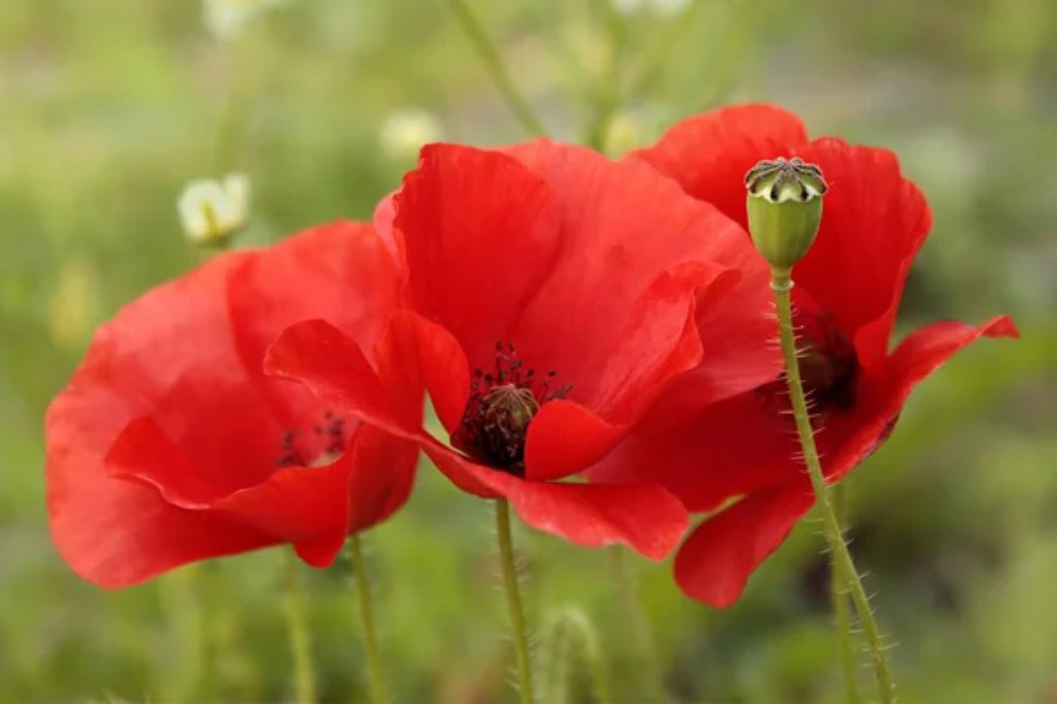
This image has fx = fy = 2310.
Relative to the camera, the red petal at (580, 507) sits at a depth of 319 mm.
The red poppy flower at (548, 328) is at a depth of 370 mm.
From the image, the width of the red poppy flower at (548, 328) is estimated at 71 mm.
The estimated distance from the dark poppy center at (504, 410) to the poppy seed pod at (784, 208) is 69 mm.
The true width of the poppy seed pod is 10 mm.
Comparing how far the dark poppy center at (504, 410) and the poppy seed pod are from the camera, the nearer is the poppy seed pod.
